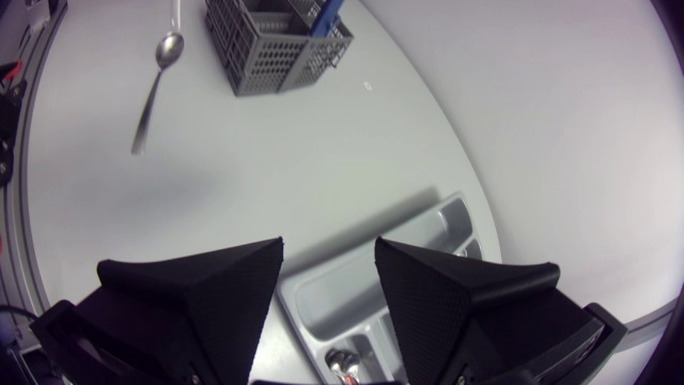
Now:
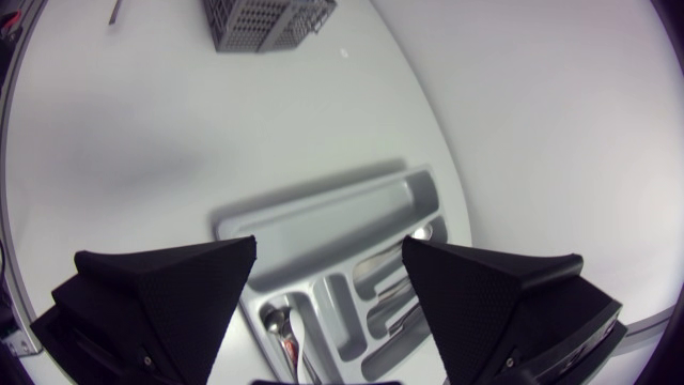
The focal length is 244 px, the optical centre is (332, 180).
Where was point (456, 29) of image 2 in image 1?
[469, 46]
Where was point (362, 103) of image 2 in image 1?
[392, 137]
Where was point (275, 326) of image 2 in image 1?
[336, 365]
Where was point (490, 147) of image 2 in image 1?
[511, 160]
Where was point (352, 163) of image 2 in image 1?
[390, 200]
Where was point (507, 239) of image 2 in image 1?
[534, 246]
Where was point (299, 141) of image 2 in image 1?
[341, 187]
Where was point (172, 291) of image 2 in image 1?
on the gripper
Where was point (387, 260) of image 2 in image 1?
hidden
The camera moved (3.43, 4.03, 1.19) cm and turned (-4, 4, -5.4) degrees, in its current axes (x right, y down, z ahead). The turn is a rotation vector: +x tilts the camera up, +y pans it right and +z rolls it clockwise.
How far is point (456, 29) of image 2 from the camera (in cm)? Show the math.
Match in image 1: (469, 46)
Lens distortion: too large to triangulate
Depth ≈ 48.3 cm
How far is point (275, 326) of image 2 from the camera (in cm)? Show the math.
Match in image 1: (336, 365)
Lens distortion: too large to triangulate
Depth ≈ 23.2 cm
